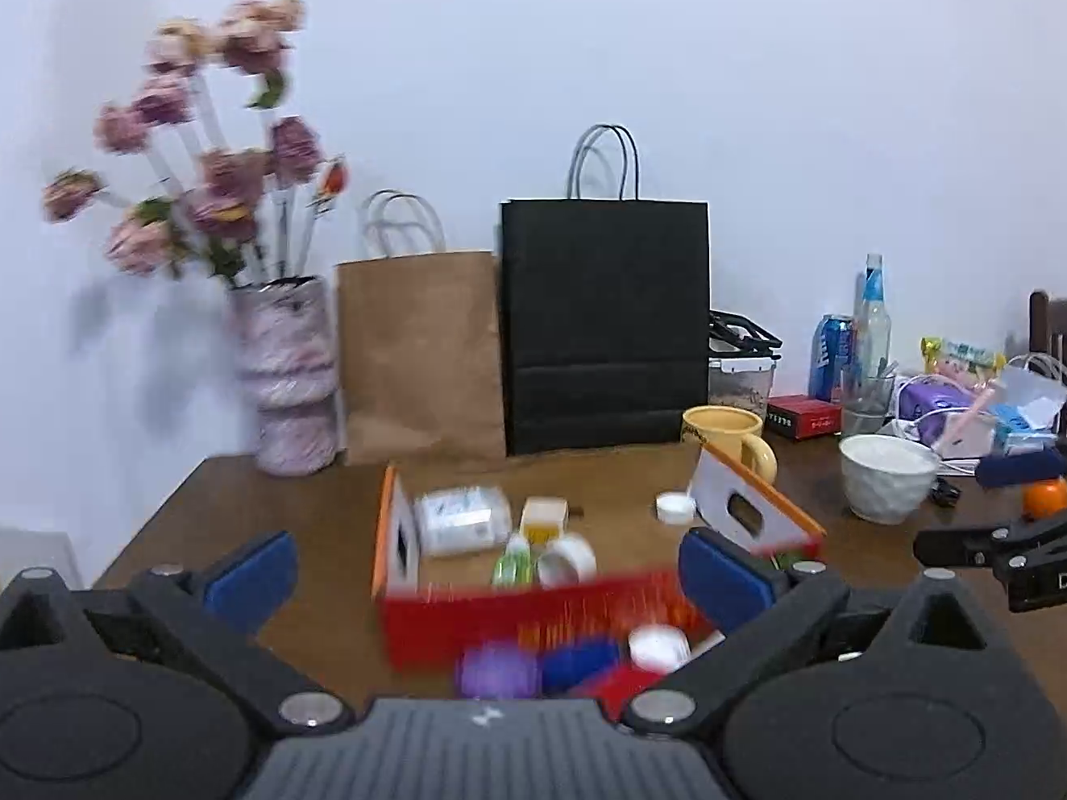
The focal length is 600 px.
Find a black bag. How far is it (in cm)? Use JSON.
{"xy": [604, 324], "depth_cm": 72.0}
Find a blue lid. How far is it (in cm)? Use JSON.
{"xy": [578, 662], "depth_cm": 34.9}
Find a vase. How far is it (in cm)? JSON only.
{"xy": [289, 384], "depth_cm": 70.0}
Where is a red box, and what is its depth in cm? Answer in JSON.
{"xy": [533, 618], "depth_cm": 37.6}
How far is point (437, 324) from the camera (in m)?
0.753
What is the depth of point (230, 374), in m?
0.815
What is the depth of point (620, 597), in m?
0.380
